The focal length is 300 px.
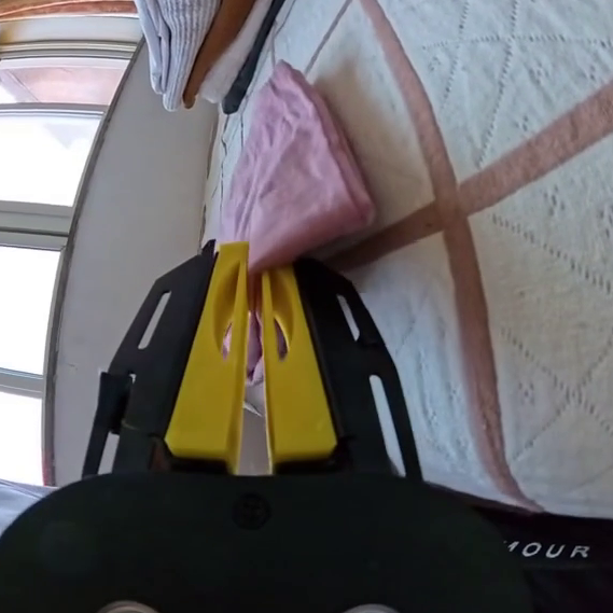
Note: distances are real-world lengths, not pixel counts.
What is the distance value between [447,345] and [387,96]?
4.79 inches

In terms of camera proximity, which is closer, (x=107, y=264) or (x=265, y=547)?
(x=265, y=547)

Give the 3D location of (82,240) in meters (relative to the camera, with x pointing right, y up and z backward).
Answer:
(-0.850, 0.248, -0.930)

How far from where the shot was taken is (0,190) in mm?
925

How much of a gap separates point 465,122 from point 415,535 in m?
0.12

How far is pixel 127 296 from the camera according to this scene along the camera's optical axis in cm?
97.4

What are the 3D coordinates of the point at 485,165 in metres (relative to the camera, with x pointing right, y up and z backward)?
(0.061, 0.045, -0.086)

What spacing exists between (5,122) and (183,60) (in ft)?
5.51

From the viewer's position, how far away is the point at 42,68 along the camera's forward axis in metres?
1.12

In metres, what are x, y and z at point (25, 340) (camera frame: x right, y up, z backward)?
(-1.233, -0.176, -0.960)

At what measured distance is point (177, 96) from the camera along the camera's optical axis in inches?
19.05

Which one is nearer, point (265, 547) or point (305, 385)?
point (265, 547)

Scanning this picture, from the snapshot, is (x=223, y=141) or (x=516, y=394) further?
(x=223, y=141)

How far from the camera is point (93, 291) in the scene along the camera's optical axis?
36.53 inches

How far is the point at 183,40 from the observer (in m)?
0.36

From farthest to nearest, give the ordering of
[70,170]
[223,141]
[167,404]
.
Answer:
1. [70,170]
2. [223,141]
3. [167,404]

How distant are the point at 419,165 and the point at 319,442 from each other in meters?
0.11

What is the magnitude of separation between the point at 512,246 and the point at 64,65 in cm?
254.6

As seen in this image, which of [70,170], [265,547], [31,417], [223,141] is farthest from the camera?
[70,170]

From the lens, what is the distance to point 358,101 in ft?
0.51

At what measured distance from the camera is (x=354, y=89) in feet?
0.52

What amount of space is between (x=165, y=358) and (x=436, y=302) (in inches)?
3.76

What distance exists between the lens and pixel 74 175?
111.7cm
